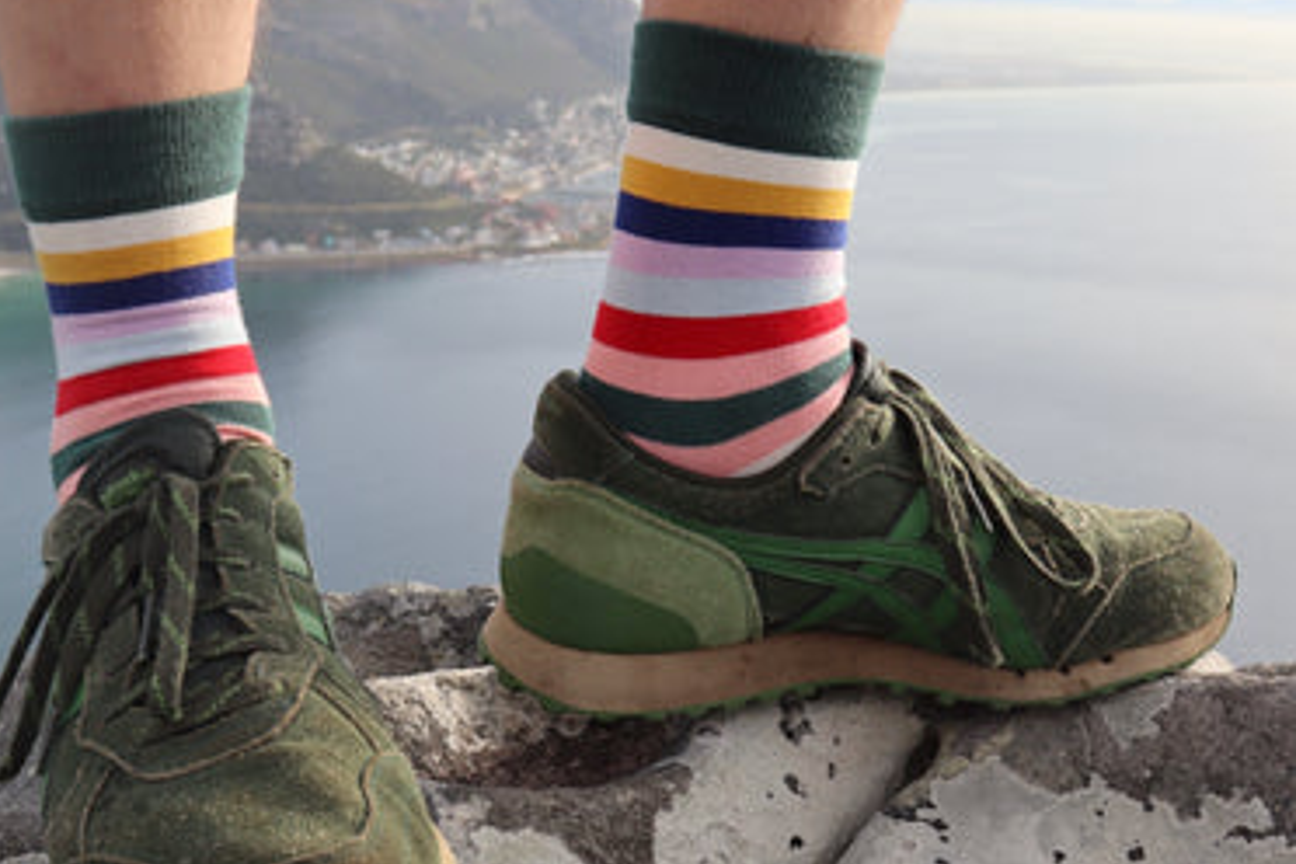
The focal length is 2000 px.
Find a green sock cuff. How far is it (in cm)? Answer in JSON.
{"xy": [750, 88], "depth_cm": 74.8}
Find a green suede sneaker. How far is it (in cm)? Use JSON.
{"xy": [834, 569], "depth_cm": 80.2}
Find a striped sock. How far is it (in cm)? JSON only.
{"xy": [729, 249], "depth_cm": 77.9}
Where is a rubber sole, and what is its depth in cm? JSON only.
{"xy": [810, 674], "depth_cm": 81.6}
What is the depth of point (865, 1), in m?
0.75
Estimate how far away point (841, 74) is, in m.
0.75
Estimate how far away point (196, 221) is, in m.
0.76
